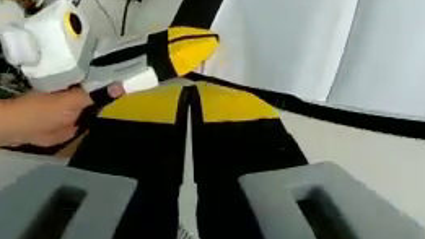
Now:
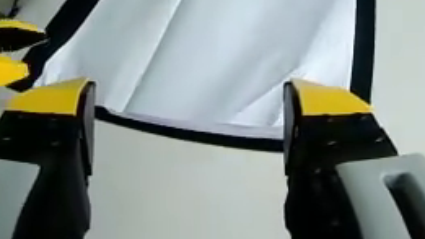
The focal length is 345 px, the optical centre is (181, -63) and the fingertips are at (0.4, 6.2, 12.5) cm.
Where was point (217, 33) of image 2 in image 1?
out of view
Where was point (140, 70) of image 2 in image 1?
[345, 25]
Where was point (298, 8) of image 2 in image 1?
out of view
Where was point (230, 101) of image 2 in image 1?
out of view
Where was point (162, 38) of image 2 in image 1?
out of view
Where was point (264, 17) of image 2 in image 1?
out of view
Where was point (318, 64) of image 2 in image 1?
out of view
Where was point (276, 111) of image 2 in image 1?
out of view
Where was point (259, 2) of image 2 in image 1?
out of view
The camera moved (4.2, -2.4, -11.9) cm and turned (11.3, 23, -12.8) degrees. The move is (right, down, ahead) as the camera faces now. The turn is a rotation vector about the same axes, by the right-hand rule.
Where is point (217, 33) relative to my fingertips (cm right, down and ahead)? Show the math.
Match in image 1: out of view, so can't triangulate
Depth ≈ 29.4 cm
Right of the camera ≈ 3.1 cm
Down from the camera ≈ 8.5 cm
Offset = (right, down, depth) − fingertips = (3.1, 8.5, 29.4) − (0.4, 6.2, 12.5) = (2.7, 2.3, 16.9) cm
Would closing now pinch that exact spot? no
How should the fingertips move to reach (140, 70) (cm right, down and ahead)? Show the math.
Match in image 1: (345, 25)
Lens distortion: large, but it has little effect on this depth
With the camera's turn undone = (345, 25) rotated by (-11.3, -23, 12.8) degrees = (173, 110)
Shift in y = 110 − 70 = 40 px
Pixels from centre = 110 − (-63) = 173 px
Depth = (focal length × move down − pixels from centre × move ahead) / shift = (345 × (-2.4) − 173 × (-11.9)) / 40 = (-828 − (-2058.7)) / 40 = 1230.7 / 40 = 30.8 cm
Right of the camera ≈ -3.9 cm
Down from the camera ≈ 12.7 cm
Offset = (right, down, depth) − fingertips = (-3.9, 12.7, 30.8) − (0.4, 6.2, 12.5) = (-4.3, 6.5, 18.3) cm
Would closing now pinch that exact spot? no
